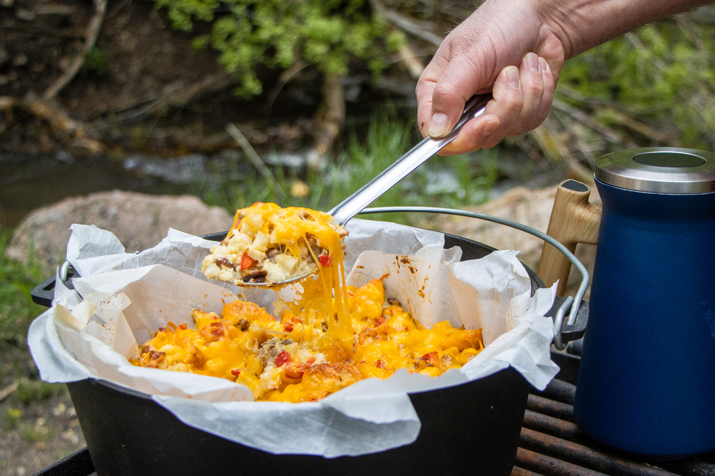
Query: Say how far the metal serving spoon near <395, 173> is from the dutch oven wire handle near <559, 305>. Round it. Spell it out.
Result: fourteen centimetres
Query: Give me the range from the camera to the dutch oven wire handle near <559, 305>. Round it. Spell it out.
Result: fifty-five centimetres
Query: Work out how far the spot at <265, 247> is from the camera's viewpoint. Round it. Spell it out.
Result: fifty-six centimetres
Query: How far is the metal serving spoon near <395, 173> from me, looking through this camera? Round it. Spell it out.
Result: fifty-nine centimetres
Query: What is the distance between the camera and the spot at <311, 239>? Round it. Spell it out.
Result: fifty-seven centimetres
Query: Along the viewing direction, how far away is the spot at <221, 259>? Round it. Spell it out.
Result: fifty-six centimetres
